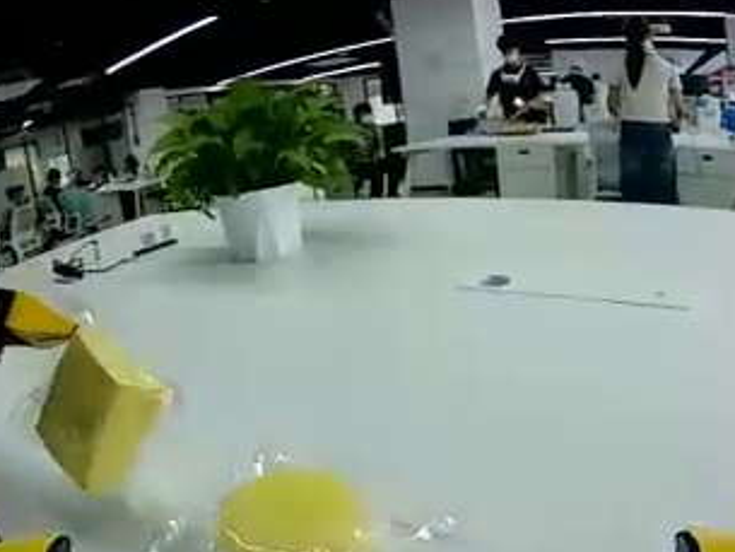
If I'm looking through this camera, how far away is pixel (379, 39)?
Somewhere near 553.6 cm.
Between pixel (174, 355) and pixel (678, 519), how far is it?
I'd say 52.3 cm.
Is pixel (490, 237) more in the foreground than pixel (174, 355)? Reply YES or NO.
NO
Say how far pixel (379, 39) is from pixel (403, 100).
Close to 81.1 cm.
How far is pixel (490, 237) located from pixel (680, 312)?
Looks like 45.6 cm.
